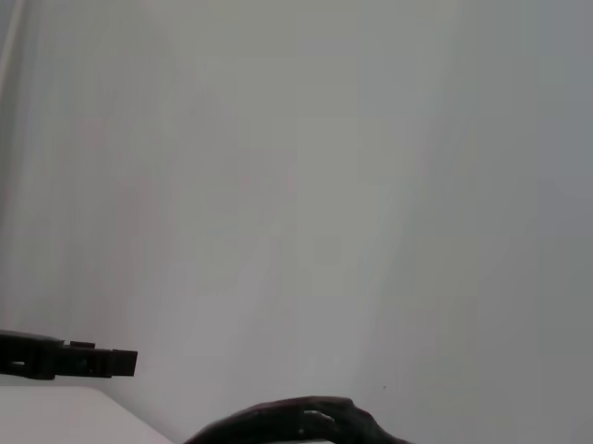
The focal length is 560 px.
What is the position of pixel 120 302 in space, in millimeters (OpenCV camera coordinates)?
(-229, 105, 743)

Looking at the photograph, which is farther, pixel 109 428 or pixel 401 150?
pixel 109 428

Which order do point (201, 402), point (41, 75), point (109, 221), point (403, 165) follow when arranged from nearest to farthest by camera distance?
point (403, 165) → point (201, 402) → point (109, 221) → point (41, 75)

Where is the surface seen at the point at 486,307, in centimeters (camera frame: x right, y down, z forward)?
(14.5, 6.5, 43.3)

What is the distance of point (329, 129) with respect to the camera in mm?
555

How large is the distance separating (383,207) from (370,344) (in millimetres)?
122

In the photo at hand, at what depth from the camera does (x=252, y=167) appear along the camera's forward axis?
0.62 metres

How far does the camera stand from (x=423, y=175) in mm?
483

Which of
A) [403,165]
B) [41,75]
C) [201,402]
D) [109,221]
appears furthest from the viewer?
[41,75]

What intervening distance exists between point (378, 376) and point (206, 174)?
316mm

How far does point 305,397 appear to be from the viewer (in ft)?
1.74

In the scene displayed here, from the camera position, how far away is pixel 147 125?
2.470 feet

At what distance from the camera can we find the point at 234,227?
2.060 ft

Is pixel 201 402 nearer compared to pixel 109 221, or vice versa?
pixel 201 402

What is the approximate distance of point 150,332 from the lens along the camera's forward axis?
696 mm

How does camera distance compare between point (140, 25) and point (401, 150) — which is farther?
point (140, 25)

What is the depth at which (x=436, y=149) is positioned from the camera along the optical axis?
1.567ft

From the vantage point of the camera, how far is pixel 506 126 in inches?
17.33

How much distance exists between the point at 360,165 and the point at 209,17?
306 millimetres

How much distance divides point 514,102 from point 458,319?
0.571 ft

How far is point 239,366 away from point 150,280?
186 mm

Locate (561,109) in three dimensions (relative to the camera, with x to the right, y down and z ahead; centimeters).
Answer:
(19.4, -8.2, 41.6)
